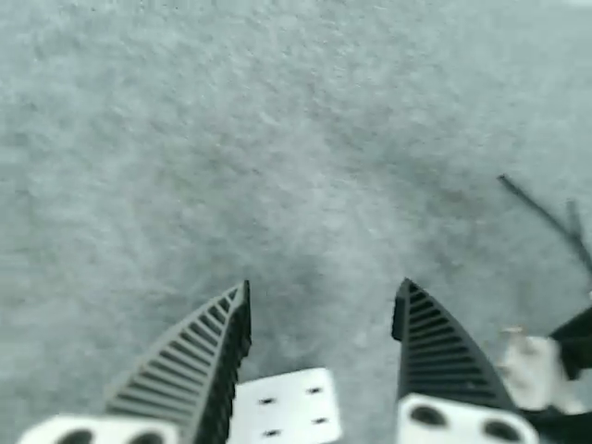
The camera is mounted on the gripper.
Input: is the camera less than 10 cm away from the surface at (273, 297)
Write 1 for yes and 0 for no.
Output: 0
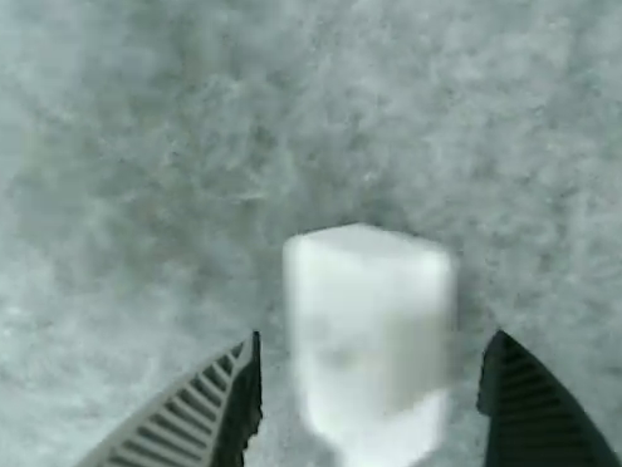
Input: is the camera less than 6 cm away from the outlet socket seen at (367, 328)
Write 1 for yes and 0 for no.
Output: 0
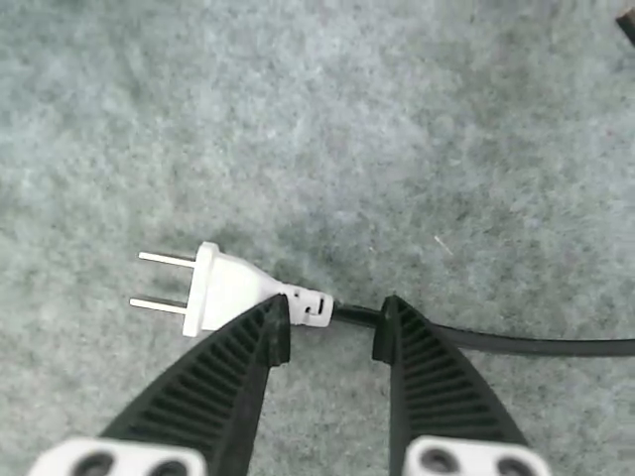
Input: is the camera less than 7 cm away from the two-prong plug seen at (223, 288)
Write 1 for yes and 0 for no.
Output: 0
